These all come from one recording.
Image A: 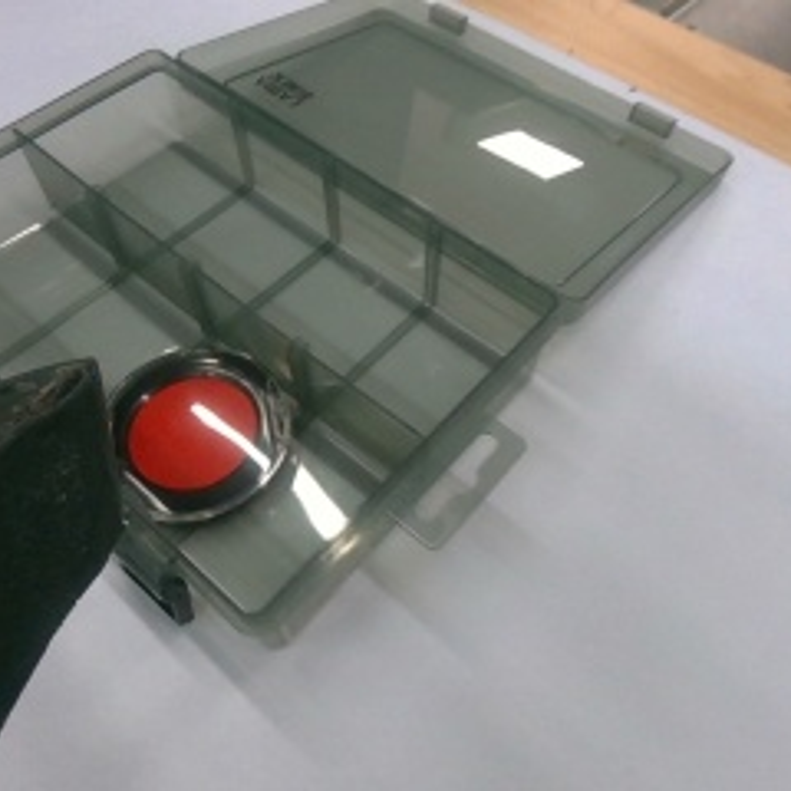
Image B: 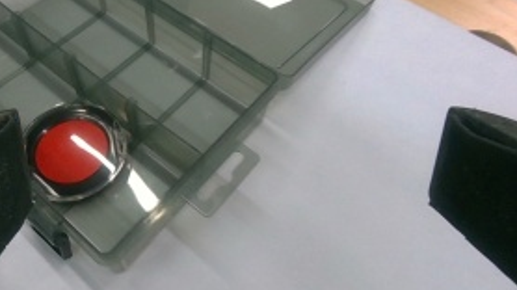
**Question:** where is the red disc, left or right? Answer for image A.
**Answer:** left

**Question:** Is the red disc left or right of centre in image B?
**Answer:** left

